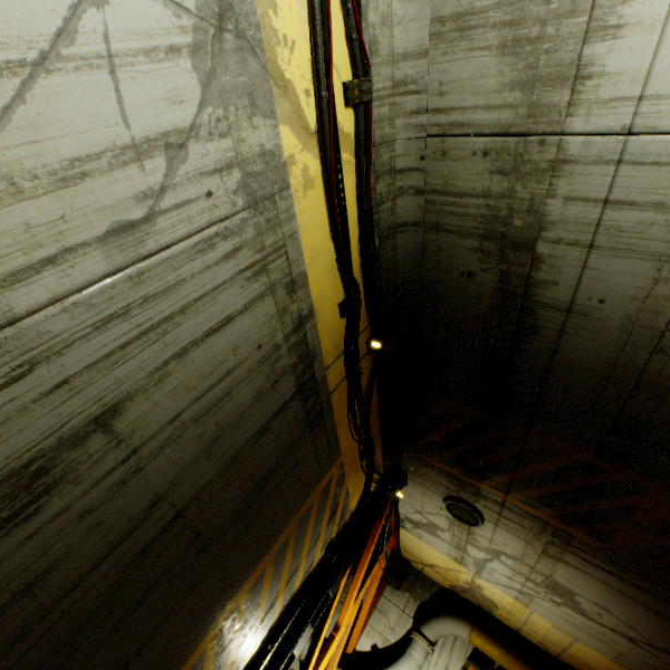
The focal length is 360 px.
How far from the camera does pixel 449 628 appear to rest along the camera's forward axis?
31.3ft

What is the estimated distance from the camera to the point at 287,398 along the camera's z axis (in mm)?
3843

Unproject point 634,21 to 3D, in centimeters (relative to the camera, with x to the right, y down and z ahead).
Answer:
(215, -226, 259)

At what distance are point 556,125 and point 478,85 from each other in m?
0.80

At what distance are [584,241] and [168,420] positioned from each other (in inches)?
162

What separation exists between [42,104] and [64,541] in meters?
2.50

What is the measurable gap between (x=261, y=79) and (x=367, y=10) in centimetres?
149

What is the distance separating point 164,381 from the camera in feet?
8.33

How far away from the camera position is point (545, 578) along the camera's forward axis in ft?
24.1

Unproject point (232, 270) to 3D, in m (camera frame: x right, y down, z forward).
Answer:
(-0.80, -0.50, 2.75)

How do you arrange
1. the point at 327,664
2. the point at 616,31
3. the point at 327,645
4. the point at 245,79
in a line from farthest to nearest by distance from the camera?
the point at 327,664 → the point at 327,645 → the point at 616,31 → the point at 245,79

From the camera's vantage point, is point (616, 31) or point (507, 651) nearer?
point (616, 31)

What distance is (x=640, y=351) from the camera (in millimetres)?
3848

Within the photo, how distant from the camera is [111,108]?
5.94 feet

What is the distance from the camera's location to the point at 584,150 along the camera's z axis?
316cm

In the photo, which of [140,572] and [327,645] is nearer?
[140,572]

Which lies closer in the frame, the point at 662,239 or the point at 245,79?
the point at 245,79

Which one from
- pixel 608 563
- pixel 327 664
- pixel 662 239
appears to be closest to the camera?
pixel 662 239

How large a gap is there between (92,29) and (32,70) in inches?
14.1

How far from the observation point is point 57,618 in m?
2.39

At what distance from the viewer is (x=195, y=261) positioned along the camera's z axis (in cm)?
247

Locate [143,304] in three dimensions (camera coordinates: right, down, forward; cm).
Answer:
(-122, -20, 225)

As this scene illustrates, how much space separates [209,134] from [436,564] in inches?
456
